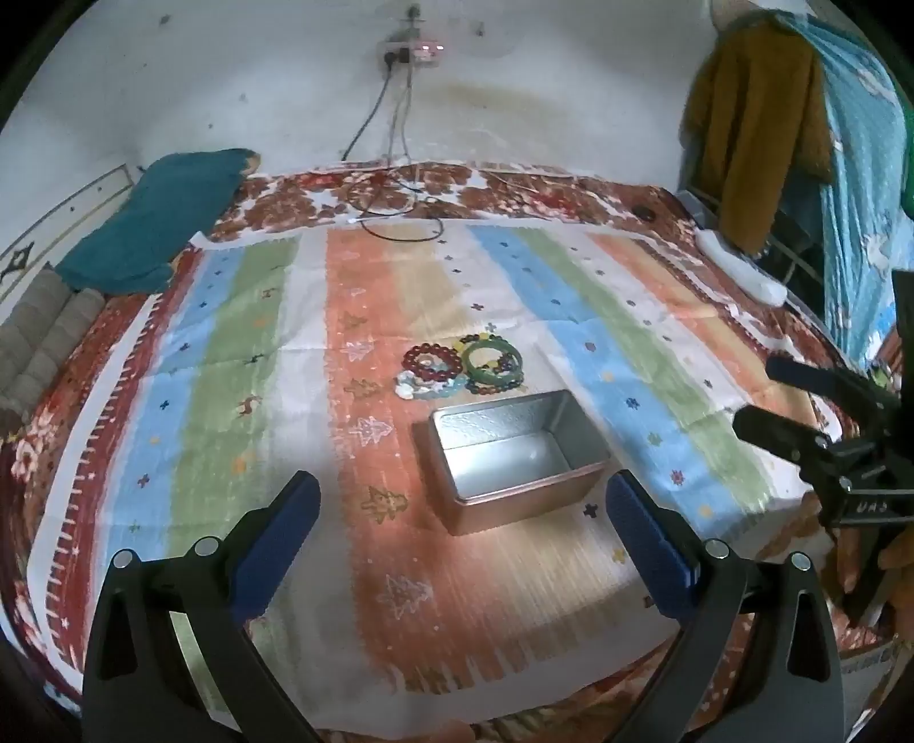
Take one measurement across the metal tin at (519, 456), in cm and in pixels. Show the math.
Actual size ≈ 11.0 cm
Edges: (510, 398), (530, 517)
Apparent size = √((530 - 510)² + (517 - 398)²) = 121 px
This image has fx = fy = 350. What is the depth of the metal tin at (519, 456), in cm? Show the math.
Distance = focal length · actual size / apparent size = 350 · 11.0 / 121 = 31.8 cm
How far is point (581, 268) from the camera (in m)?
0.693
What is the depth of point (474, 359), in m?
0.449
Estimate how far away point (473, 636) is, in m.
0.211
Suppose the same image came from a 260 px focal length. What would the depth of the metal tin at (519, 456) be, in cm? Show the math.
Distance = focal length · actual size / apparent size = 260 · 11.0 / 121 = 23.6 cm
